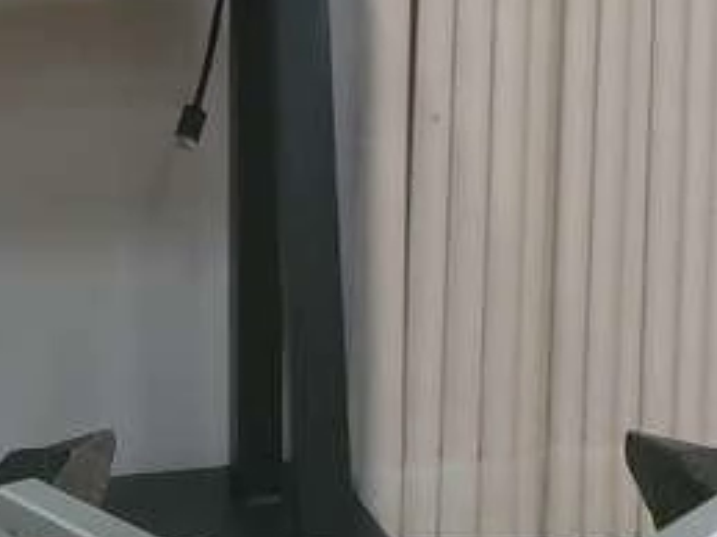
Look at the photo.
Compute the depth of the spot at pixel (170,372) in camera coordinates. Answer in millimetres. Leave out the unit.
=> 1033
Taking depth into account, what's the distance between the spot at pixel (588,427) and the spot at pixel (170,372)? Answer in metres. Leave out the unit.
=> 0.390
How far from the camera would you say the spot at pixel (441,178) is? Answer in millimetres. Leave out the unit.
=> 911
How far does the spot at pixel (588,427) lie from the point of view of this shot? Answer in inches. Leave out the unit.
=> 39.3
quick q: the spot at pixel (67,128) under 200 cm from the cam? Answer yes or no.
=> Yes
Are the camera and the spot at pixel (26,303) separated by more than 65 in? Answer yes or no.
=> No
